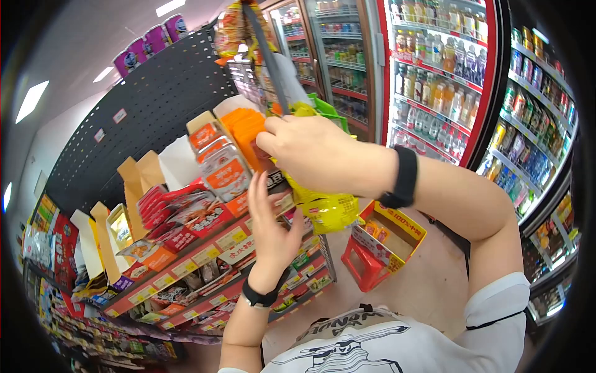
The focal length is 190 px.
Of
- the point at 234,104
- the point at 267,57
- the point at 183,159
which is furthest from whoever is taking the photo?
the point at 234,104

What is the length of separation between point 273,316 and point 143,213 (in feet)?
3.943

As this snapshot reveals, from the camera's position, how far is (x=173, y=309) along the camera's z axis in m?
0.431

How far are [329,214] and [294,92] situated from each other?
24.0 centimetres

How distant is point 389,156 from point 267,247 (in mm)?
211

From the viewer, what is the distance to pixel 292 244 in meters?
0.280

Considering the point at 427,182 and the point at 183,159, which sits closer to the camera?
the point at 427,182

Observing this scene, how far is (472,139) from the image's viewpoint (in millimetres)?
668

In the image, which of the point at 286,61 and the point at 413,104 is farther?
the point at 413,104

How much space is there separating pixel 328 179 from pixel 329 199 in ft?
0.672

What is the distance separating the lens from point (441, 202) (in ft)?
0.466

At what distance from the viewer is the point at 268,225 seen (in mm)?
272

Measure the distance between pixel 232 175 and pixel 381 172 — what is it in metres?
0.226

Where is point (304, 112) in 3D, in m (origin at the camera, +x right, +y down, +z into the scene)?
(0.014, -0.116, 0.286)

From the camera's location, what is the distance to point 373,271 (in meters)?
0.941

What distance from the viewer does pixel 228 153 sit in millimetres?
304

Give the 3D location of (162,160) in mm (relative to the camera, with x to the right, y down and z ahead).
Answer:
(-303, -57, 352)

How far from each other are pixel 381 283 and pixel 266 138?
1.412m

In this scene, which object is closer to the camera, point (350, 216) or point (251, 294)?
point (251, 294)

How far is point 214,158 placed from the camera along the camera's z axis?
303 millimetres

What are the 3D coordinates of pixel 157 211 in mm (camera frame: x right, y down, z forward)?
(-242, 46, 267)

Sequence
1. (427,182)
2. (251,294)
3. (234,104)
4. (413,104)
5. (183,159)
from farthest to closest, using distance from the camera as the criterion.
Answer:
(413,104) → (234,104) → (183,159) → (251,294) → (427,182)

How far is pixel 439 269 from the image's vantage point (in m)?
1.126
